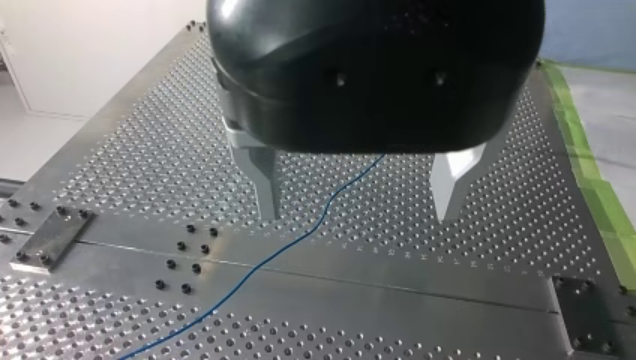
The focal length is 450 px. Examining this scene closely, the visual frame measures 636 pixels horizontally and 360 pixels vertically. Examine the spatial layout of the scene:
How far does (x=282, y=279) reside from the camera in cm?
52.9

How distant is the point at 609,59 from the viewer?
1077 mm

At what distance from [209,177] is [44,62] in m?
1.548

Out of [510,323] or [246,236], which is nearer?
[510,323]

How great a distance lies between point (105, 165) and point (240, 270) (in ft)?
0.965

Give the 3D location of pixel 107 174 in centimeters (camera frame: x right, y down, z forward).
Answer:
(-31.1, -2.8, 65.9)

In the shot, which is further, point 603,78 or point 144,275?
point 603,78

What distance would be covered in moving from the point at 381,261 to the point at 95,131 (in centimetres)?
51.2

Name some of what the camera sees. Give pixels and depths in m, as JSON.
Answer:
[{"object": "perforated table", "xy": [135, 164], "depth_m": 0.682}]

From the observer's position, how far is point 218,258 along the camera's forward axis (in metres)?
0.548

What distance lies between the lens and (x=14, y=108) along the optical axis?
2.014 meters

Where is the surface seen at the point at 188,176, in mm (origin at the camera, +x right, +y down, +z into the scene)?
(-197, -26, 665)

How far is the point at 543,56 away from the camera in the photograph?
1.104m

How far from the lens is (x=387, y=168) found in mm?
700

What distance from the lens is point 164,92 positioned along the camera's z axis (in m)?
0.847

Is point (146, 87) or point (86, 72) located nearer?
point (146, 87)

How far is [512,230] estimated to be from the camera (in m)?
0.607

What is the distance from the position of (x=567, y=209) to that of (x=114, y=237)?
609 mm
